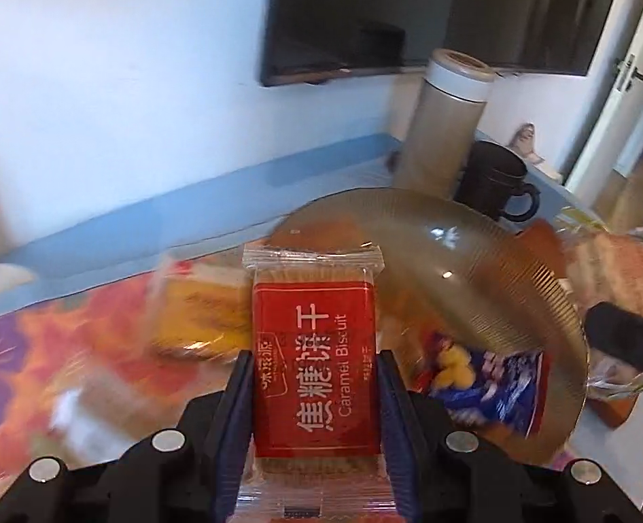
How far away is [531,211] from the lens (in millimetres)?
444

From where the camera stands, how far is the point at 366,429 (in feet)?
0.352

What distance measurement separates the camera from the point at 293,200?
0.481 meters

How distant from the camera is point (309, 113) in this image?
20.34 inches

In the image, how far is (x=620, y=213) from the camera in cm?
215.4

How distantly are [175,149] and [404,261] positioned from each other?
26.5 centimetres

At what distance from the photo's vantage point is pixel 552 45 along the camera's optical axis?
0.606 meters

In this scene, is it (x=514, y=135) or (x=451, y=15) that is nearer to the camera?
(x=451, y=15)

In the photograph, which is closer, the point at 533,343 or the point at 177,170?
the point at 533,343

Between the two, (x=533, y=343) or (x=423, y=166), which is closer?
(x=533, y=343)

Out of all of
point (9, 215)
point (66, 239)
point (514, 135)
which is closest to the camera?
point (9, 215)

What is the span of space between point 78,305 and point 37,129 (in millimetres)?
164

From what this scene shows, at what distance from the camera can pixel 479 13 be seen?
42.9 centimetres

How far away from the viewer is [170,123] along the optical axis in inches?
15.64

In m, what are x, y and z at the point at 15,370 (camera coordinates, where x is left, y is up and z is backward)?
(0.227, -0.082, -0.244)

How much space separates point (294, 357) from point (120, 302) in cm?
26.1

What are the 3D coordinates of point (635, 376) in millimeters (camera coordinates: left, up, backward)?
(-117, -43, -120)

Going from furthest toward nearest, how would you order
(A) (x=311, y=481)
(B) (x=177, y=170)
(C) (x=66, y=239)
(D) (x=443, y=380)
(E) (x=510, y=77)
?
(E) (x=510, y=77), (B) (x=177, y=170), (C) (x=66, y=239), (D) (x=443, y=380), (A) (x=311, y=481)

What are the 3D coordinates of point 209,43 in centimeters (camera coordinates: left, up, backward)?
(10.9, 21.3, -36.2)

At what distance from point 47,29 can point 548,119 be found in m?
1.320

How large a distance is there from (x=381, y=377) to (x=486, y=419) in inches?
7.88

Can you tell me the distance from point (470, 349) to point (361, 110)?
394 millimetres

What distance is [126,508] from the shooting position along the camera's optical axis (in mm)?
54
